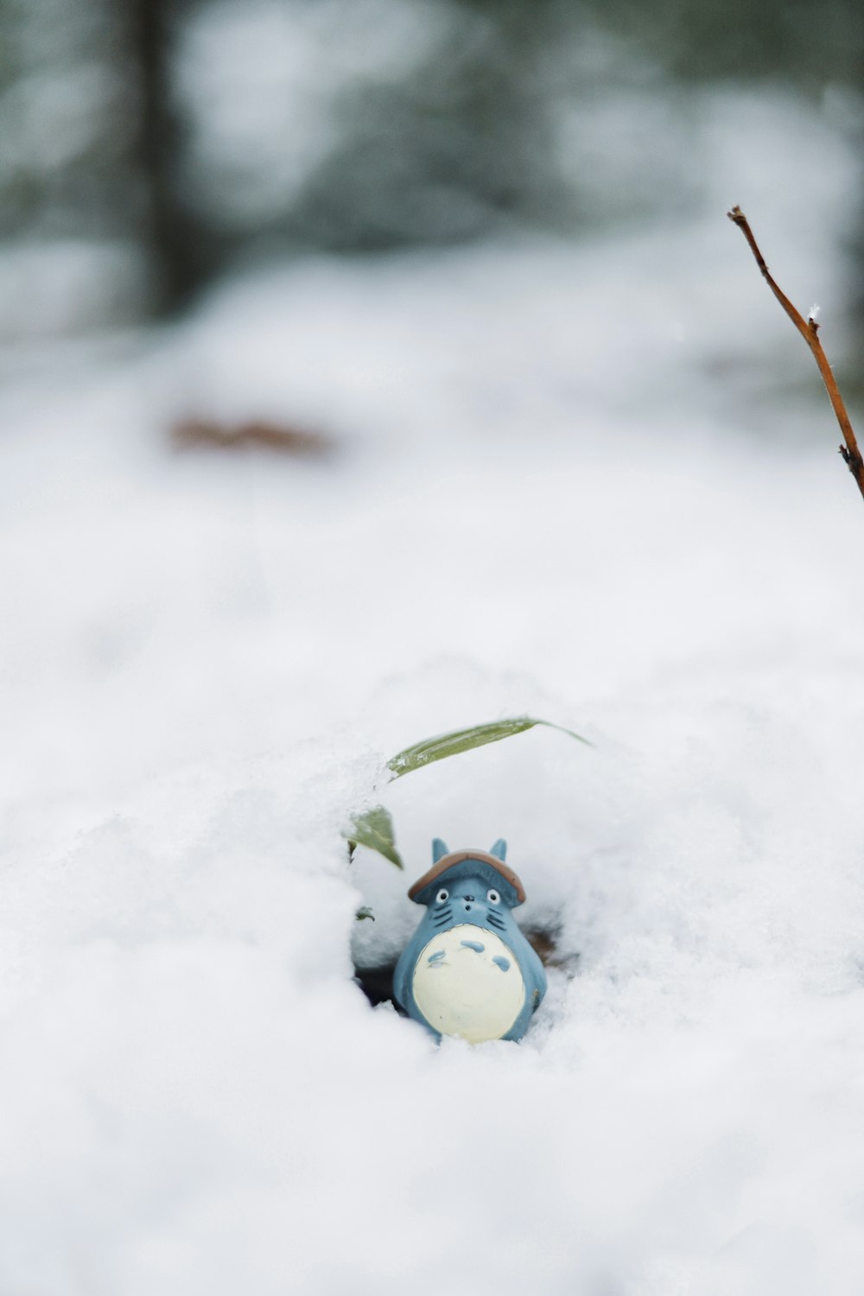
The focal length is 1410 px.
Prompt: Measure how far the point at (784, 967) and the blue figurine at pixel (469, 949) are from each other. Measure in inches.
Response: 2.5 inches

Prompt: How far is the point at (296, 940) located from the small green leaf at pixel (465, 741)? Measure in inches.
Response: 2.4 inches

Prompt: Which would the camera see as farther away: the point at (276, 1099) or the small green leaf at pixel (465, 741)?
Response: the small green leaf at pixel (465, 741)

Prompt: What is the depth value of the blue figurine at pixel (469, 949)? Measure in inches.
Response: 10.6 inches

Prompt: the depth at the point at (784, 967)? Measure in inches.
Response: 11.0 inches

